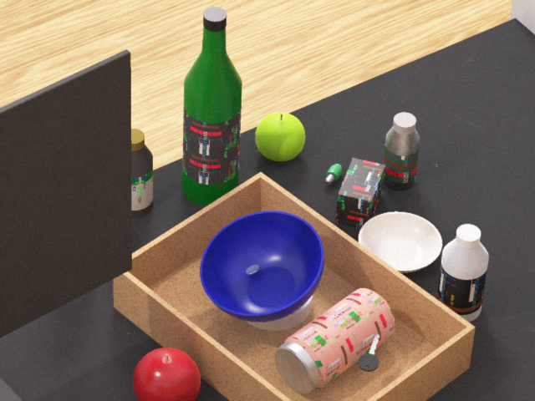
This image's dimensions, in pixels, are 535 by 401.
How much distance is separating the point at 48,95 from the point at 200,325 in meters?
0.51

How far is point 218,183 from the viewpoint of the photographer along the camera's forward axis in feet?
9.80

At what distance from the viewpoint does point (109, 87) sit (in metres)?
2.51

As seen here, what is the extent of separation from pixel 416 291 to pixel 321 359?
0.17m

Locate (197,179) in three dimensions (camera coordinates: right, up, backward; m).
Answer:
(-0.093, 0.028, -2.984)

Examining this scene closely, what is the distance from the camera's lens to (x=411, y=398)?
8.994 feet

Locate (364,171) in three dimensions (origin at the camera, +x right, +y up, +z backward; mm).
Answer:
(130, 39, -2993)

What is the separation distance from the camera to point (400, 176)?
9.942 feet

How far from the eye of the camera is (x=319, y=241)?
2.81 metres

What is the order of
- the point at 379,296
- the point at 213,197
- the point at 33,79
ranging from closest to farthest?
1. the point at 379,296
2. the point at 213,197
3. the point at 33,79

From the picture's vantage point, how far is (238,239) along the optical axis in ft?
9.41

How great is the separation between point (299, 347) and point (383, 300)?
0.14 metres

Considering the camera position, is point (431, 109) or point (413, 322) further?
point (431, 109)

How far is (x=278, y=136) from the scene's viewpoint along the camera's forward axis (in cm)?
303.8

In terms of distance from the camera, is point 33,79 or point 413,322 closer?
point 413,322

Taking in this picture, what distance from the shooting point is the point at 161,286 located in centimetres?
289.7

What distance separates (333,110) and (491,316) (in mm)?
439
